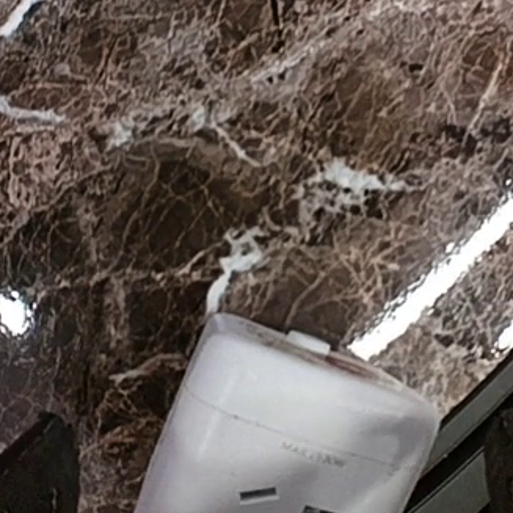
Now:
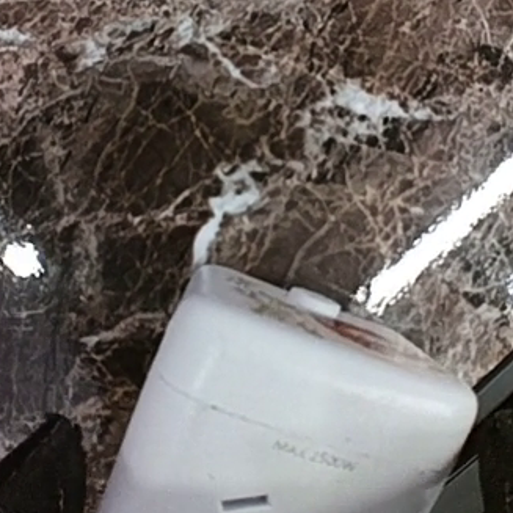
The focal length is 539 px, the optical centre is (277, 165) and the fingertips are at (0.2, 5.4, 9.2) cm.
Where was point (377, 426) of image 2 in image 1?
[361, 431]
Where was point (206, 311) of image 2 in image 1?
[226, 343]
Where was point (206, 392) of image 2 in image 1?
[229, 405]
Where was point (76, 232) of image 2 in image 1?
[106, 286]
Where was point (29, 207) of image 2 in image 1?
[65, 265]
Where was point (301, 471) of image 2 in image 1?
[302, 467]
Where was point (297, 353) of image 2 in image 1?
[299, 375]
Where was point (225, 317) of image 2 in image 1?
[242, 347]
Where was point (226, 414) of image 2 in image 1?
[244, 422]
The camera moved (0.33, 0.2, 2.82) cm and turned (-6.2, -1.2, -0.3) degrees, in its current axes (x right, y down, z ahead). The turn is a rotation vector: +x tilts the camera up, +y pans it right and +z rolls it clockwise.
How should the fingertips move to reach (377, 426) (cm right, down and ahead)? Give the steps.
In image 1: (361, 431)
Lens distortion: too large to triangulate
Estimated depth ≈ 7.8 cm
Right of the camera ≈ 1.6 cm
Down from the camera ≈ 4.2 cm
From the fingertips = (right, down, depth) - fingertips = (1.6, 4.2, 7.8) - (0.2, 5.4, 9.2) = (1.4, -1.2, -1.4) cm
Between the fingers? maybe
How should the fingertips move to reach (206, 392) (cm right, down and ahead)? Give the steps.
In image 1: (229, 405)
Lens distortion: noticeable, but triangulation still works here
With the camera's turn undone = (229, 405) rotated by (6.2, 1.2, 0.3) degrees = (241, 338)
Shift in y = 338 - 392 = -54 px
Pixels from centre = 338 - 165 = 173 px
Depth = (focal length * move down - pixels from centre * move ahead) / shift = (539 * 0.2 - 173 * 2.82) / (-54) = (107.8 - 487.86) / (-54) = -380.06 / (-54) = 7.0 cm
Right of the camera ≈ -1.0 cm
Down from the camera ≈ 3.2 cm
From the fingertips = (right, down, depth) - fingertips = (-1.0, 3.2, 7.0) - (0.2, 5.4, 9.2) = (-1.2, -2.2, -2.2) cm
Between the fingers? no
